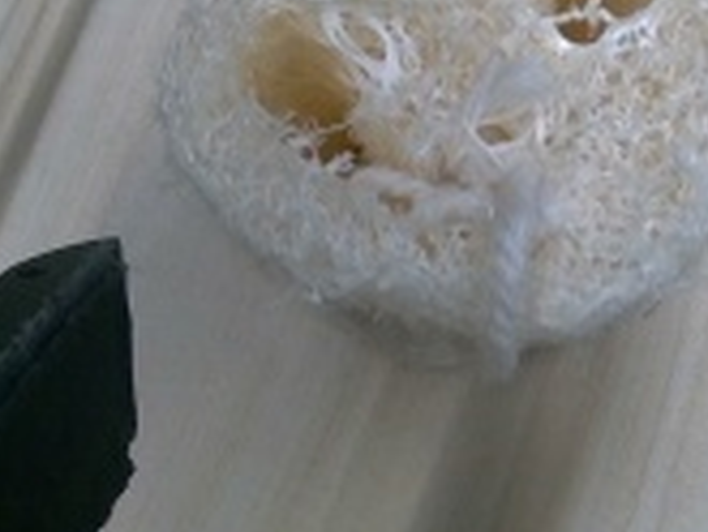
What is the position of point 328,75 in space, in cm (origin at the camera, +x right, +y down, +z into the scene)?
(-0.2, -1.9, 9.3)

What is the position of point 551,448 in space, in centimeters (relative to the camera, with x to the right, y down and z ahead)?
(3.4, 3.1, 16.0)

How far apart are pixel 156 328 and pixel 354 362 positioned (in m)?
0.036

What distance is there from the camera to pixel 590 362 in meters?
0.162

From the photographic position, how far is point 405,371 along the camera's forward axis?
0.164 m

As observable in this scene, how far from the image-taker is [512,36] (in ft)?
0.293

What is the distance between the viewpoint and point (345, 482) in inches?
6.39

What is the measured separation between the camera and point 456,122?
0.087 metres

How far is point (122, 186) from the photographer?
0.172 metres

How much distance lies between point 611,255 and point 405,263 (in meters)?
0.018

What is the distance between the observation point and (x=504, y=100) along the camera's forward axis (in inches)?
3.41

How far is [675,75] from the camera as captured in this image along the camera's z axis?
0.085 meters

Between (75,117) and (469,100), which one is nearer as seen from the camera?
(469,100)

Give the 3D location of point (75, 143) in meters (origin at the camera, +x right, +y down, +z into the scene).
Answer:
(-0.051, -0.023, 0.174)

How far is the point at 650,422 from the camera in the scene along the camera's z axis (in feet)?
0.525

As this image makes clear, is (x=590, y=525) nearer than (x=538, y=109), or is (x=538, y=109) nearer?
(x=538, y=109)

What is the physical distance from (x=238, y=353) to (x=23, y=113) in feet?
0.200

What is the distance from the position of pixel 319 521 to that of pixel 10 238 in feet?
0.248

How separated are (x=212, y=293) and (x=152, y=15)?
0.179ft

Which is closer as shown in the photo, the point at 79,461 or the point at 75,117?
the point at 79,461
